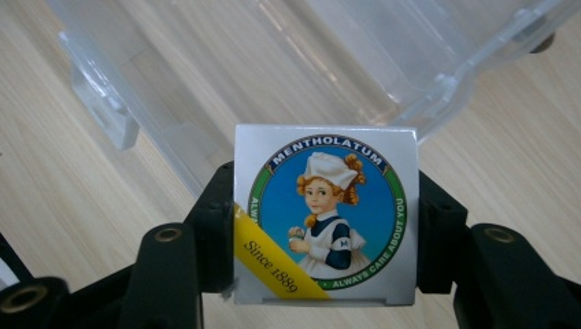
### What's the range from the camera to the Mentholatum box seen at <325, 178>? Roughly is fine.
The depth is 3 inches.

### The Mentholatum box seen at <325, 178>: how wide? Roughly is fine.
Probably around 2 inches.

